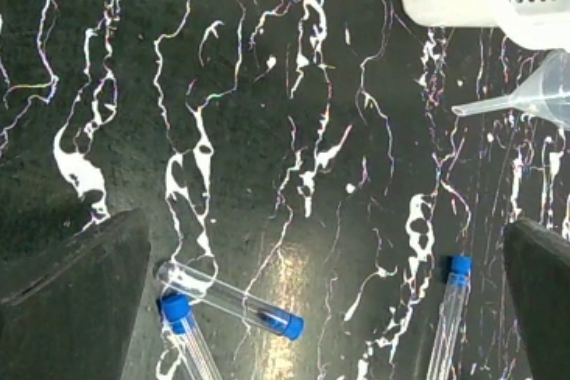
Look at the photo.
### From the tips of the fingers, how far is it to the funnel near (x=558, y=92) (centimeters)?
around 34.2 cm

